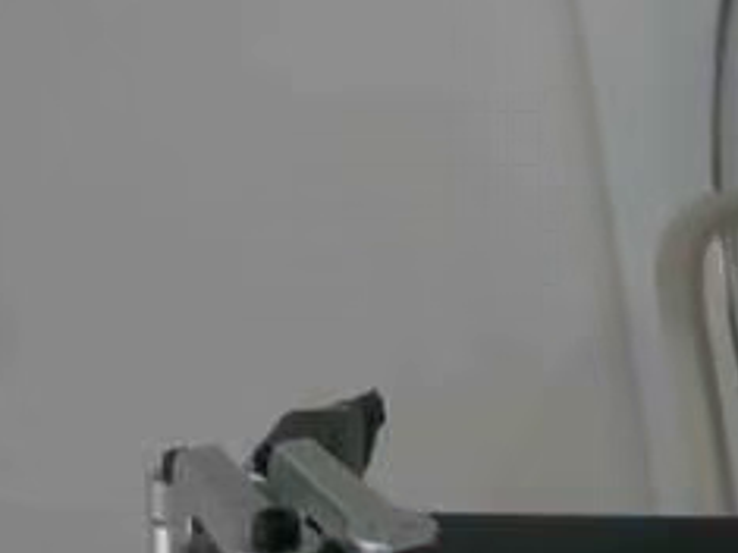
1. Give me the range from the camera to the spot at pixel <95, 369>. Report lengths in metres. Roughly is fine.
0.58 metres
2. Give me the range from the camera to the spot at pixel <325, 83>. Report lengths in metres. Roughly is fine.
0.56 metres
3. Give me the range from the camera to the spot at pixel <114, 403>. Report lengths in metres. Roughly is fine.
0.58 metres
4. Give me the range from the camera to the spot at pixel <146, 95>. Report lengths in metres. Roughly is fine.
0.57 metres
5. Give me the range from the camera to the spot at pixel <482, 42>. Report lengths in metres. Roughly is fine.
0.56 metres
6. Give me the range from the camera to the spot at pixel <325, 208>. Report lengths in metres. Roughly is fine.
0.57 metres
